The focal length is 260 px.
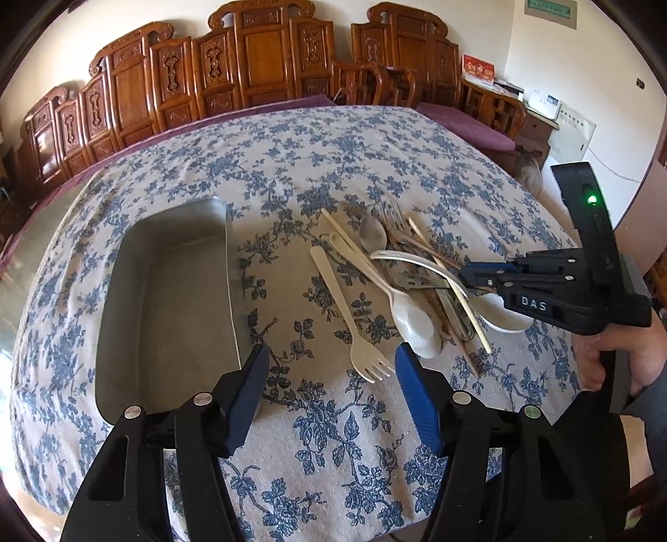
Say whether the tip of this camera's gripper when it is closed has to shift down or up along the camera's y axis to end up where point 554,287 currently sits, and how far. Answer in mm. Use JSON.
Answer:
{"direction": "up", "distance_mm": 32}

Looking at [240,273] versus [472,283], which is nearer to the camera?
[472,283]

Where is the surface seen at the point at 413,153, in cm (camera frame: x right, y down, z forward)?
(15.0, -24.3, 41.9)

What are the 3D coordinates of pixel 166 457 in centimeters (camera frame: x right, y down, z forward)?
(-13.0, 13.5, 13.3)

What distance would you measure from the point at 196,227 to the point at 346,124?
0.43 m

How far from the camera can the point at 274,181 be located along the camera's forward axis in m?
0.34

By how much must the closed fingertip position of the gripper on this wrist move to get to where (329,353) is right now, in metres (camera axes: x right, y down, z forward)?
(-0.002, 0.020, 0.065)

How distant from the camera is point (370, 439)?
15.5cm

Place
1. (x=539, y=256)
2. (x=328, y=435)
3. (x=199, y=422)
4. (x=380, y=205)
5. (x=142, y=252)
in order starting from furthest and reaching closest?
(x=380, y=205)
(x=142, y=252)
(x=539, y=256)
(x=328, y=435)
(x=199, y=422)

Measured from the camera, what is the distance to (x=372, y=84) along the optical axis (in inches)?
28.97

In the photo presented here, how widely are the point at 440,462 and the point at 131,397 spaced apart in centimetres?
24.3

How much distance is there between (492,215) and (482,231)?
0.06 m

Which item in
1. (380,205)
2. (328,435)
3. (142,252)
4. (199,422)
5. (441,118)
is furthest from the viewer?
(441,118)

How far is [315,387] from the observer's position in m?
0.18

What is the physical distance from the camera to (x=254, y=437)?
0.504 feet

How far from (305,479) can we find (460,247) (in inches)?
10.93

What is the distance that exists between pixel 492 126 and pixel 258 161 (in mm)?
1351

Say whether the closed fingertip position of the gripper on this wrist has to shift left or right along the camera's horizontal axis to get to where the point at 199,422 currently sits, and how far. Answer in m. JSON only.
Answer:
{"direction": "left", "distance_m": 0.040}

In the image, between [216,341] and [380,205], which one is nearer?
[216,341]

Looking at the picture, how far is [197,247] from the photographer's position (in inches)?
10.14

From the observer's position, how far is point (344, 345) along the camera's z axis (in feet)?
0.66

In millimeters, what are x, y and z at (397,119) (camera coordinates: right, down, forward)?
(166, -429, 555)

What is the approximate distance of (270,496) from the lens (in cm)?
12.7

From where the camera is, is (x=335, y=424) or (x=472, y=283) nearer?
(x=335, y=424)

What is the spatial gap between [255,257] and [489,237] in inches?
11.22

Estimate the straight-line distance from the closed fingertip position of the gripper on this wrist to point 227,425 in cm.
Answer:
7.4

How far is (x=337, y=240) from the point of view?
0.886 ft
